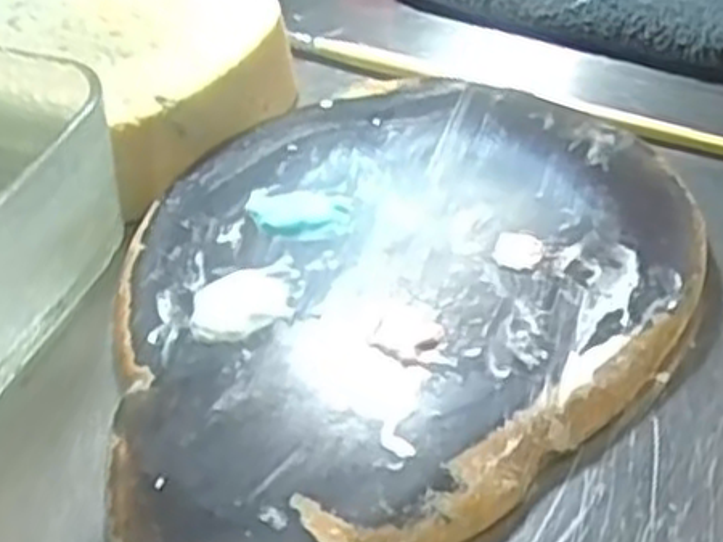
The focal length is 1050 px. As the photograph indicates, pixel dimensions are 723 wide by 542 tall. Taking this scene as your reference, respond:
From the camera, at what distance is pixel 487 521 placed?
0.644 ft

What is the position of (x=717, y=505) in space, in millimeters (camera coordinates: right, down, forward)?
(66, 44, 198)

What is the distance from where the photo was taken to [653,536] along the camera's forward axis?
0.195 m

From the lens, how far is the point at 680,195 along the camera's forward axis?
0.248 m

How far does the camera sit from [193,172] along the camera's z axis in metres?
0.271

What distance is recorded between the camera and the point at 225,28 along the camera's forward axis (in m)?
0.287

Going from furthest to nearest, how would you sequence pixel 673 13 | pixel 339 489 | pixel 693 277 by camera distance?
1. pixel 673 13
2. pixel 693 277
3. pixel 339 489

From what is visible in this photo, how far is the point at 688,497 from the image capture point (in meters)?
0.200

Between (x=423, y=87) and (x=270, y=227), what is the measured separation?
0.230 feet

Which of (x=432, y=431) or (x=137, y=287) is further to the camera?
(x=137, y=287)

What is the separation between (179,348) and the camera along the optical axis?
0.744 ft

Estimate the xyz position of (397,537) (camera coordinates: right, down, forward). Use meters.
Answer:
(0.006, 0.048, 0.190)

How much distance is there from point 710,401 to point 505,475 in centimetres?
4.9

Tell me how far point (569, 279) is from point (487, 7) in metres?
0.131

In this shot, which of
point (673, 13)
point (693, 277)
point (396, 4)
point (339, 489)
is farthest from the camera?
point (396, 4)

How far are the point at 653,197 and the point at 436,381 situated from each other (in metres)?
0.077

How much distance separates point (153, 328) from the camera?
232mm

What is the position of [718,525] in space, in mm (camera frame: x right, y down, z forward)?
(66, 47, 195)

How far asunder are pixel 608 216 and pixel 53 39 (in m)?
0.162

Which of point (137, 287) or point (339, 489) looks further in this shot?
point (137, 287)

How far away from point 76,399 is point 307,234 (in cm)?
6.5

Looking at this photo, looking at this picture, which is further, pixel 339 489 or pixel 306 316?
pixel 306 316

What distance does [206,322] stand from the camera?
0.230m
